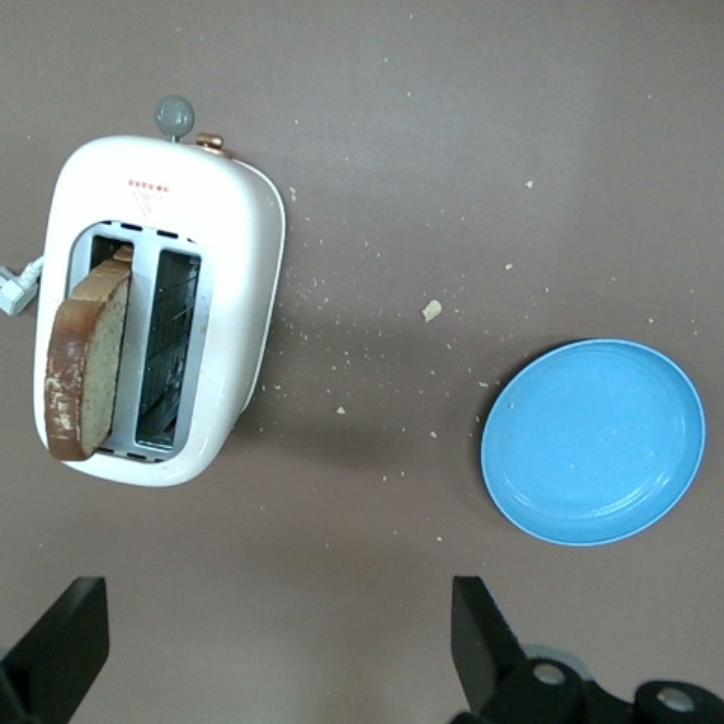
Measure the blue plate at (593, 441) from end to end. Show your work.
Actual size ≈ 19.8 cm
Endpoints: (490, 493), (696, 391)
Apparent size = √((696 - 490)² + (493 - 391)²) = 230 px
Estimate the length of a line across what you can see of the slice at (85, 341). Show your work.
Actual size ≈ 11.0 cm
Endpoints: (70, 461), (95, 268)
Apparent size = √((95 - 70)² + (461 - 268)²) = 195 px
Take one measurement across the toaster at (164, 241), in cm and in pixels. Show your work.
Actual size ≈ 24.3 cm
Endpoints: (127, 483), (186, 101)
Apparent size = √((186 - 127)² + (483 - 101)²) = 387 px
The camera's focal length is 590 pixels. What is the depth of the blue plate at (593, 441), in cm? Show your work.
Depth = focal length · actual size / apparent size = 590 · 19.8 / 230 = 50.8 cm
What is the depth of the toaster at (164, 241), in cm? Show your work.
Depth = focal length · actual size / apparent size = 590 · 24.3 / 387 = 37.0 cm
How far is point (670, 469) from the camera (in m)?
0.535
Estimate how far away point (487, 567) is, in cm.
57.8
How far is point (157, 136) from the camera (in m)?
0.484
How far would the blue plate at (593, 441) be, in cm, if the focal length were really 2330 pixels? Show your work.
Depth = focal length · actual size / apparent size = 2330 · 19.8 / 230 = 200.6 cm
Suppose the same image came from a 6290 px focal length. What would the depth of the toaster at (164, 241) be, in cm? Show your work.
Depth = focal length · actual size / apparent size = 6290 · 24.3 / 387 = 395.0 cm
